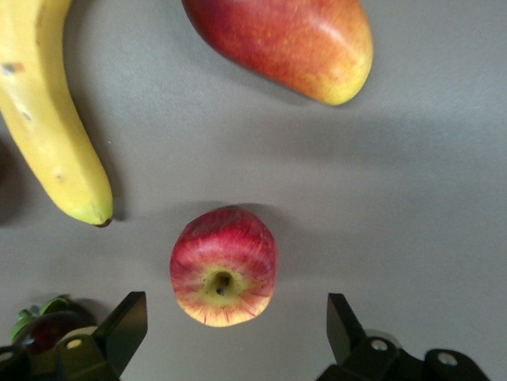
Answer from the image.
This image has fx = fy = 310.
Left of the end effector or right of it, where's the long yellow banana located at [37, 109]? Going by the photo, left.
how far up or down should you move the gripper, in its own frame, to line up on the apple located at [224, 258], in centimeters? Go 2.5 cm up.
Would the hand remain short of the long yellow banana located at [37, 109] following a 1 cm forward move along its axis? yes
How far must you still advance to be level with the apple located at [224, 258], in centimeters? Around 1.3 cm forward.
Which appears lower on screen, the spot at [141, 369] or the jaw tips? In the camera image, the spot at [141, 369] appears lower than the jaw tips.
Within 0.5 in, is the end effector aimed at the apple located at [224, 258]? no
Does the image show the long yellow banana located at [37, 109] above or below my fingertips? In the image, the long yellow banana located at [37, 109] is above the fingertips.
